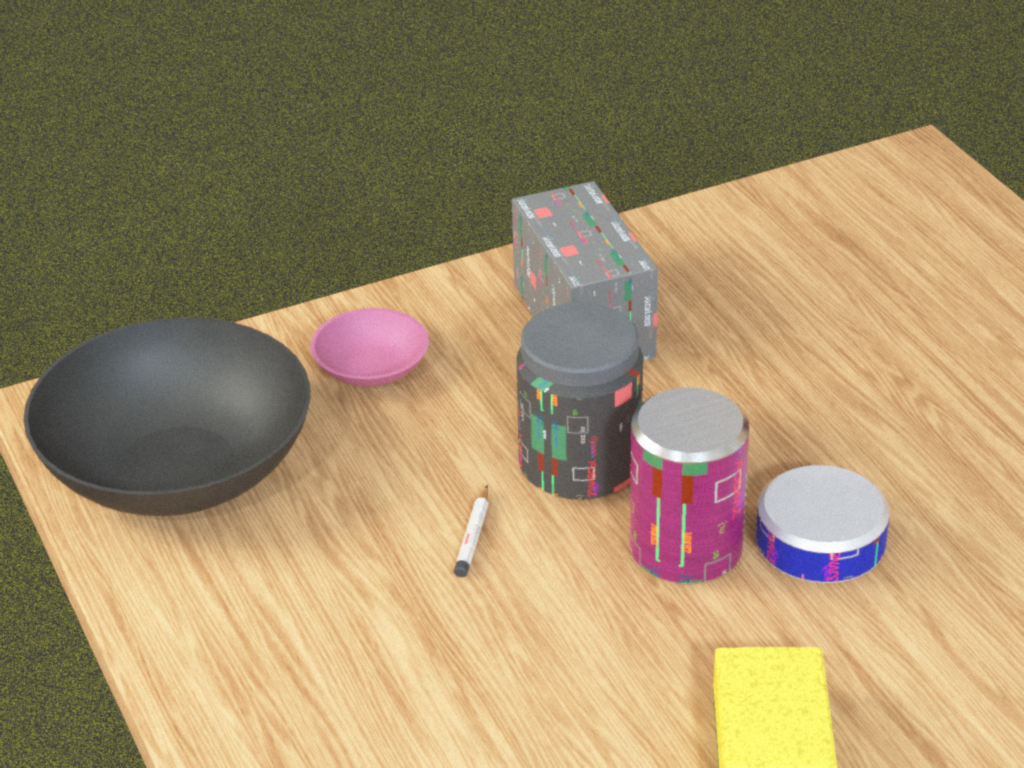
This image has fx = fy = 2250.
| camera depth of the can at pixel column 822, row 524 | 1.44 metres |
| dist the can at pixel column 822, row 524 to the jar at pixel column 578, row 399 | 0.18 metres |
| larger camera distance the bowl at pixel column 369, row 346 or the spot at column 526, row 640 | The bowl at pixel column 369, row 346 |
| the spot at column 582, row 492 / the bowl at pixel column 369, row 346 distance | 0.23 metres |
